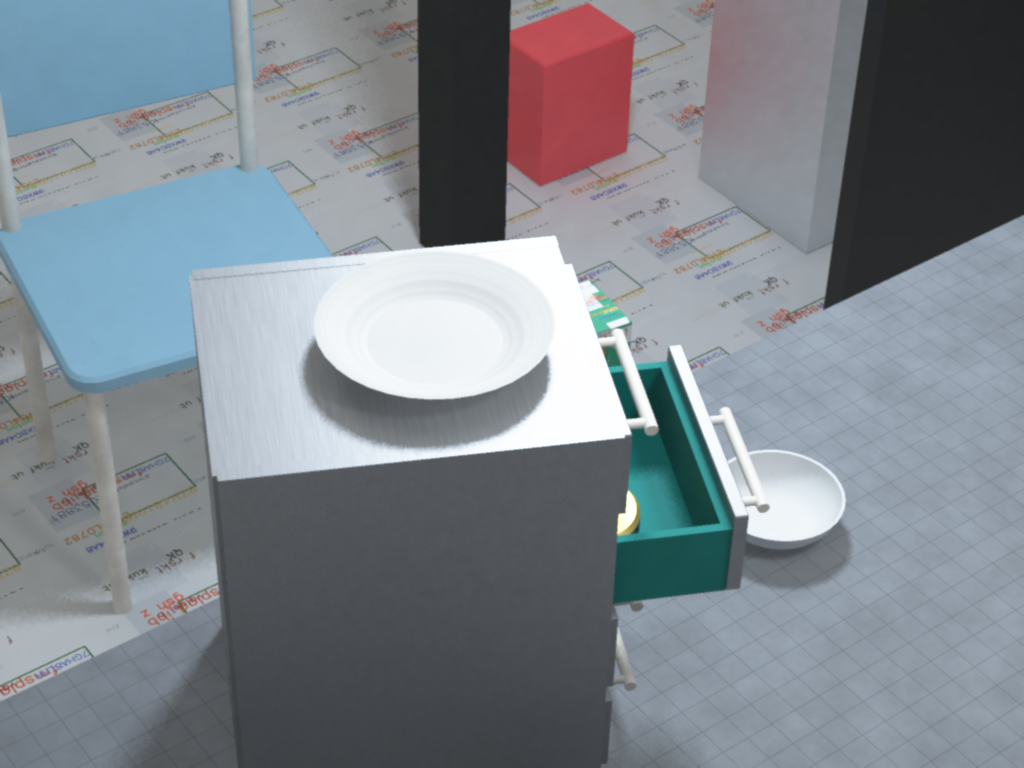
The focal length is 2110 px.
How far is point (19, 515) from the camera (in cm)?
335.2
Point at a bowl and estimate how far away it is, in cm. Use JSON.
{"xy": [791, 499], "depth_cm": 215.9}
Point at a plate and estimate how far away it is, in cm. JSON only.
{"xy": [434, 324], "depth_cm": 169.6}
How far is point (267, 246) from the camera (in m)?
3.143
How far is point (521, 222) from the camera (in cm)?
400.1
